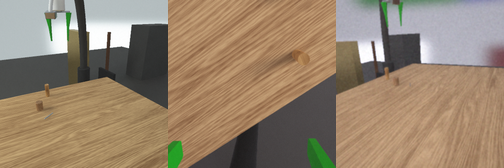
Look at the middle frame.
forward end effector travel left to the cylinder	20 cm
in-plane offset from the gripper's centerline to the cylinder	right 7 cm, up 2 cm
